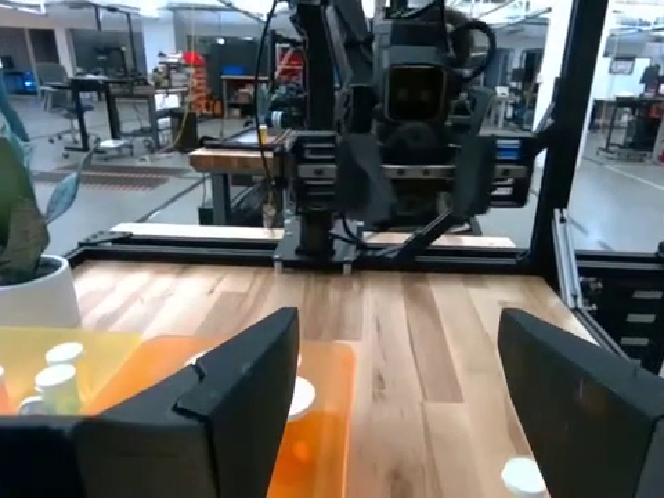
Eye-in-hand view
[INFO] the spot at (67, 101) camera depth: 5.06m.
[INFO] the spot at (202, 25) distance from the spot at (157, 31): 0.47m.
[INFO] the spot at (168, 125) depth estimate: 5.10m.
[INFO] Euclidean the spot at (509, 441)–the spot at (643, 97): 5.86m.
[INFO] range offset the spot at (157, 31) behind the spot at (509, 441): 4.33m.
[INFO] estimated depth of the spot at (25, 22): 4.85m.
[INFO] camera-to-spot at (643, 97) distance: 4.78m.
